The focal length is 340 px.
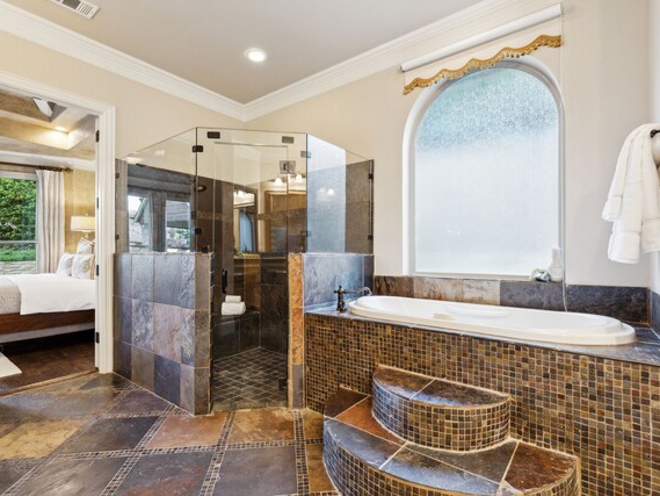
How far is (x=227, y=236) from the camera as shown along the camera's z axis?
2.77m

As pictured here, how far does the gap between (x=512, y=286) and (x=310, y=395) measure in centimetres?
152

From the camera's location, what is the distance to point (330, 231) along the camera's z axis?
8.84 ft

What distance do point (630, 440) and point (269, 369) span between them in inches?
78.2

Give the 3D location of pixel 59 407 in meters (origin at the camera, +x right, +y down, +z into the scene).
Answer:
(-1.74, 1.02, 2.15)

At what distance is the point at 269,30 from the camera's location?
2.54 metres

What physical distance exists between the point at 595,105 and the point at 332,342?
2092 mm

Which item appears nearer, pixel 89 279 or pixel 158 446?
pixel 158 446

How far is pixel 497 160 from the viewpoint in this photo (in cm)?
255

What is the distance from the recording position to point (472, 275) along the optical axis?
2598mm

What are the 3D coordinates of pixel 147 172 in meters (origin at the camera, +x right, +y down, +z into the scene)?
(-1.52, -0.63, 2.80)

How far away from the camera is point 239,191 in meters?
2.88

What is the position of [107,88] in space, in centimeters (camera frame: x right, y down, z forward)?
(-184, -131, 277)

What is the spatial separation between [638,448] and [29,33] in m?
4.08

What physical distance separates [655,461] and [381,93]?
8.99 ft

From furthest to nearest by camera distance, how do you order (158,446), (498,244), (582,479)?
(498,244) > (158,446) > (582,479)

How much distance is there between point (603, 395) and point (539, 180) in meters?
1.49

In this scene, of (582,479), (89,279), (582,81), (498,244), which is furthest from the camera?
(89,279)

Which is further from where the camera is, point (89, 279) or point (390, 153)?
point (89, 279)

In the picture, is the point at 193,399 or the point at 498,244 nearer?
the point at 193,399

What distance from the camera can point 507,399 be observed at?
5.02 ft

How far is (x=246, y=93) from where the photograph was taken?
3.56 metres

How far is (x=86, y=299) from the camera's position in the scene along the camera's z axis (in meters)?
3.61
